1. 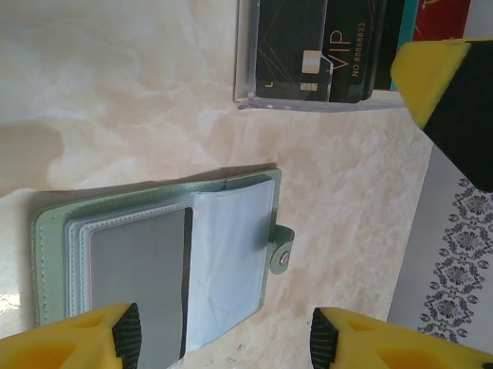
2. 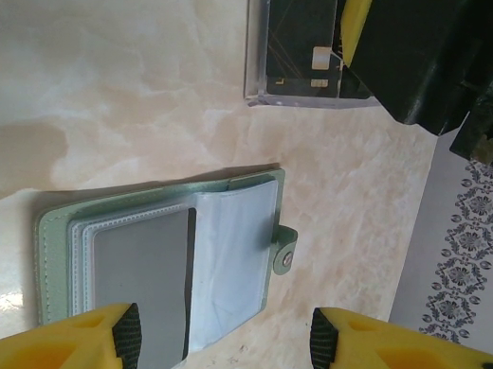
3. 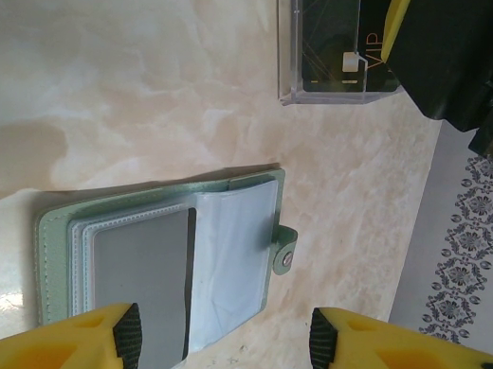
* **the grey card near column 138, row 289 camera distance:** 15.7cm
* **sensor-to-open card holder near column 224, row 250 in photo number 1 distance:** 20.6cm
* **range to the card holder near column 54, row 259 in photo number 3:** 13.0cm
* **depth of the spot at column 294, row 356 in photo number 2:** 34.9cm
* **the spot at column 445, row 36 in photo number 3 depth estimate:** 15.1cm
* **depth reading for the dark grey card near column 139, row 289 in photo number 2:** 15.8cm
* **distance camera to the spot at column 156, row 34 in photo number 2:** 15.1cm
